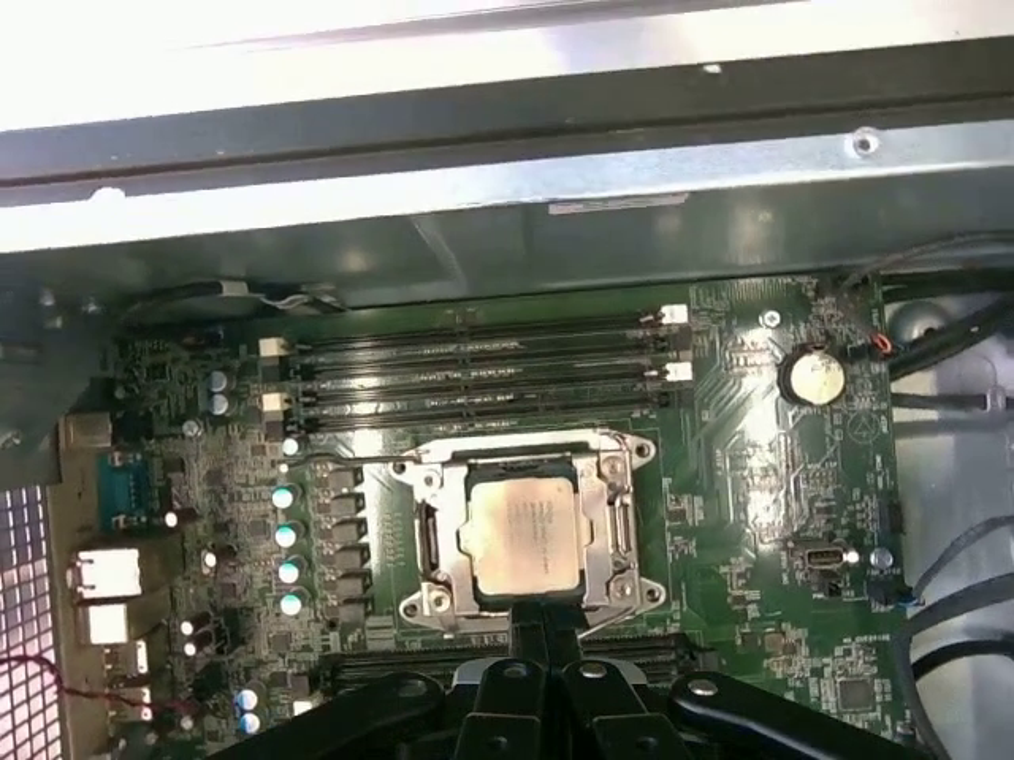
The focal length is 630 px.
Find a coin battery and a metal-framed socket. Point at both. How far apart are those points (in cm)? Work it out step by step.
Coin battery: at (815, 376), depth ~ 23.5 cm
Metal-framed socket: at (428, 539), depth ~ 24.2 cm
Offset across the image ~ 15.9 cm
Depth offset = 24.2 - 23.5 = 0.7 cm
Straight-line distance = sqrt(offset across the image**2 + depth offset**2) = sqrt(15.9**2 + 0.7**2) = 15.9 cm
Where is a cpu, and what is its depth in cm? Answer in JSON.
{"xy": [525, 535], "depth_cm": 23.7}
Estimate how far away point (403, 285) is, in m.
0.218
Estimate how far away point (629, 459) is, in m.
0.240
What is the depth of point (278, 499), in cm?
24.1
